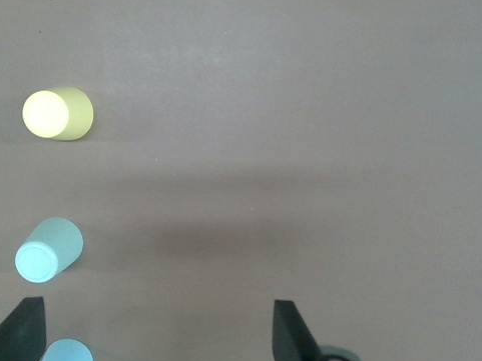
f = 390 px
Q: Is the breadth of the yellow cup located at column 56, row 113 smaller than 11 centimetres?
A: yes
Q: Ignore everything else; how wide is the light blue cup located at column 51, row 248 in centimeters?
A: 7 centimetres
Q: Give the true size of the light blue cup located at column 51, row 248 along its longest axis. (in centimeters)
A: 10 centimetres
